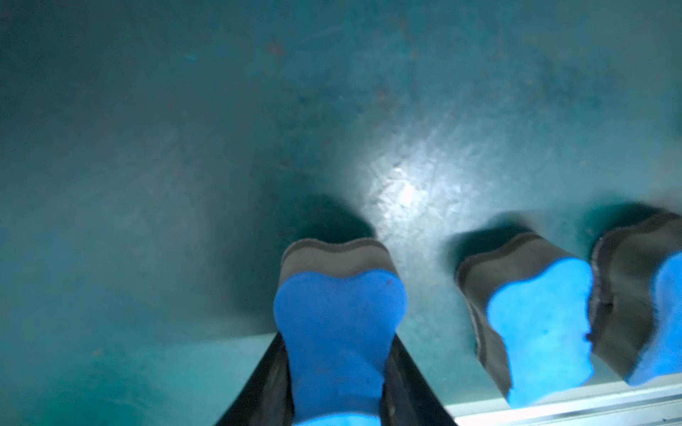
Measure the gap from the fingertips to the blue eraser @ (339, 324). 0.030 m away.
